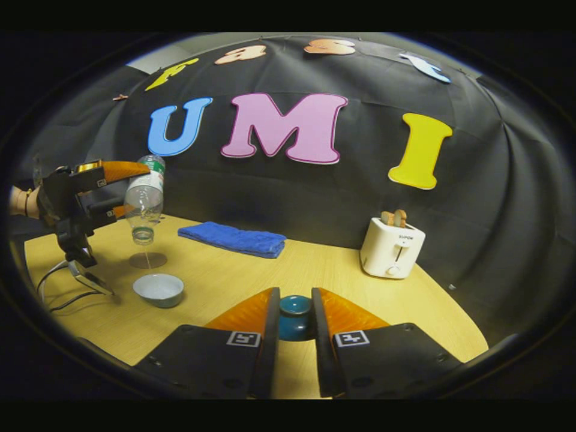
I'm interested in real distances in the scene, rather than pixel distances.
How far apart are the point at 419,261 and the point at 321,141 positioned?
0.613 meters

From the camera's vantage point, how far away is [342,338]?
2.36 inches

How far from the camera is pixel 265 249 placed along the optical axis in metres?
0.470

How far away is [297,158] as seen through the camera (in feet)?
1.721

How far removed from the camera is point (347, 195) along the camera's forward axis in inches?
21.32

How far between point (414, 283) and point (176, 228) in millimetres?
806

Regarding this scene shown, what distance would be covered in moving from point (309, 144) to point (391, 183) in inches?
11.35

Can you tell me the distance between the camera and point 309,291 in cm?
32.5

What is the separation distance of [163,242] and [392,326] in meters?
0.572

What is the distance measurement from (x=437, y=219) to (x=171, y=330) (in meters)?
0.802

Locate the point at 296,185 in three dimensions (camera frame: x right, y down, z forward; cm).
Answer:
(2.5, -10.7, 55.9)

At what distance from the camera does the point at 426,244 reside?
1.724ft

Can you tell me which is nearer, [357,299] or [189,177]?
[357,299]

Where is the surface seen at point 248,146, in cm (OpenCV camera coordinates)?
(-12.8, -25.7, 53.2)

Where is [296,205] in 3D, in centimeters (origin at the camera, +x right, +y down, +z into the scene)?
(2.8, -3.8, 58.3)

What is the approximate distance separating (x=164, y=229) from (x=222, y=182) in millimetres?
291

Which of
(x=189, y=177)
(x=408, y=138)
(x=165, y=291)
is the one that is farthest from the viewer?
(x=189, y=177)

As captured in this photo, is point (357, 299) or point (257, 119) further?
point (257, 119)

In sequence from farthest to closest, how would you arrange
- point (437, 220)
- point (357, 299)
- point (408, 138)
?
point (437, 220), point (408, 138), point (357, 299)

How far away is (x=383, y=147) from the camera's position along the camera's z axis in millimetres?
459

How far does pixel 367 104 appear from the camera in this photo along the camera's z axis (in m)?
0.409

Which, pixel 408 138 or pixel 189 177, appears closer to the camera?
pixel 408 138

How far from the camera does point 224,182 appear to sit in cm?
59.6
